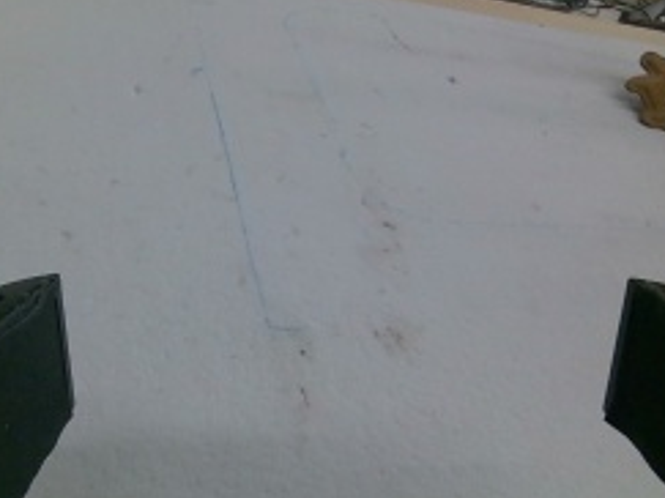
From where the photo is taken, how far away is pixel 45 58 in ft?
0.812

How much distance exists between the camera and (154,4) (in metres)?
0.305

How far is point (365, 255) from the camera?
22.9 cm

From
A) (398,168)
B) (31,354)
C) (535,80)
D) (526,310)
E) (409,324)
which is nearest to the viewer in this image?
(31,354)

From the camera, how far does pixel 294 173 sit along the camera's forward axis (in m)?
0.248

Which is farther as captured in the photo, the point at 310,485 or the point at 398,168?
the point at 398,168

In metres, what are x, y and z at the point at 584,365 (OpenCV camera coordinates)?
(0.092, 0.043, 0.226)

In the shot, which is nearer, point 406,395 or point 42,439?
point 42,439

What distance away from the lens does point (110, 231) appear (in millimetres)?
198

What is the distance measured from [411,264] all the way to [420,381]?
0.053 meters

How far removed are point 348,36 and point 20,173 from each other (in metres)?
0.210

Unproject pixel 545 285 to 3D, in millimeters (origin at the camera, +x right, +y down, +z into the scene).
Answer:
(86, 15, 250)

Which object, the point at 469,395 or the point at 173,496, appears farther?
the point at 469,395

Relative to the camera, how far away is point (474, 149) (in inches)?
12.01

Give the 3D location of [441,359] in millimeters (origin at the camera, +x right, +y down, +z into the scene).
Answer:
(37, 38, 206)

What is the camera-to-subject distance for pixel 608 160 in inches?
13.45

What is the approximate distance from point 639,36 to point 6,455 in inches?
24.33

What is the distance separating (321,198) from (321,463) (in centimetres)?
11.2

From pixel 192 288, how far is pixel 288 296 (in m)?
0.033

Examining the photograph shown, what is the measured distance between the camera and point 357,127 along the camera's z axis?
28.7cm

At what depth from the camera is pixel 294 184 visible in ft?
0.798

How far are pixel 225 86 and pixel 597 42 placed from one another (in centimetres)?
31.9

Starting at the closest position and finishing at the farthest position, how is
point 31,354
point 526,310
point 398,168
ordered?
point 31,354 < point 526,310 < point 398,168
